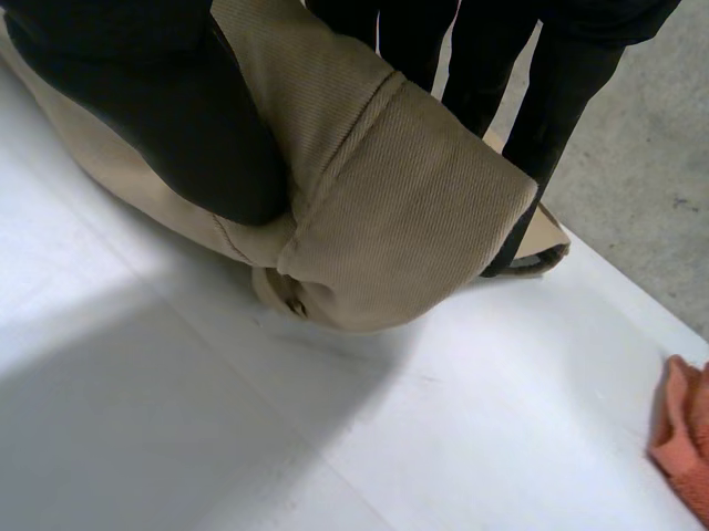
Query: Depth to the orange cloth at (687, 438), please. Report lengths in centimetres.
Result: 23.7 cm
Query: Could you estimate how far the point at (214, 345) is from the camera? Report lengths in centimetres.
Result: 14.8 cm
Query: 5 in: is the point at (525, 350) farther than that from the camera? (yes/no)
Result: yes
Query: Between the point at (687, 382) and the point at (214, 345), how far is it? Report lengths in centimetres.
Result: 35.0 cm
